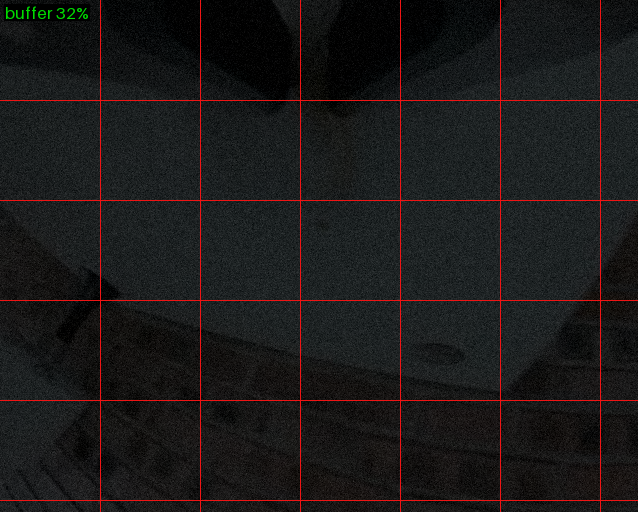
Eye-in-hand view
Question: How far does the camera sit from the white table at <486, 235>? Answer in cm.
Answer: Approx. 15.3 cm.

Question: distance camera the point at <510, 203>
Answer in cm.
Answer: Approx. 13.2 cm.

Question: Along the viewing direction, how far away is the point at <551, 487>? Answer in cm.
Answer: Approx. 23.0 cm.

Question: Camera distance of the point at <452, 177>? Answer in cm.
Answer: Approx. 13.4 cm.

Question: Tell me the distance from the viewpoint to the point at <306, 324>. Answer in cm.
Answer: Approx. 32.6 cm.

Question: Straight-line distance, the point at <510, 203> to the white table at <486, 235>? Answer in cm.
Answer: Approx. 2.5 cm.

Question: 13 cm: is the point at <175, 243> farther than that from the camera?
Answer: Yes.

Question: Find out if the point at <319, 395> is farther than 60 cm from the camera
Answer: No.

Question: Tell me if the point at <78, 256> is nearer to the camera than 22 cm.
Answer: No.

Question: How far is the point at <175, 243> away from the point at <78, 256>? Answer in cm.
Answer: Approx. 32.7 cm.

